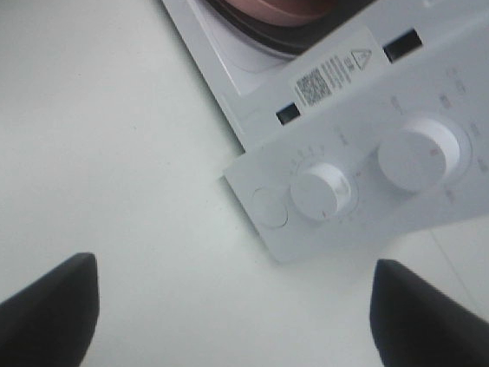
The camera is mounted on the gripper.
The side offset from the fingertips to the round button at pixel <321, 190> works out to 50 millimeters right.
In the pointing direction, the distance still to close between the jaws and the round button at pixel <321, 190> is 162 millimeters.
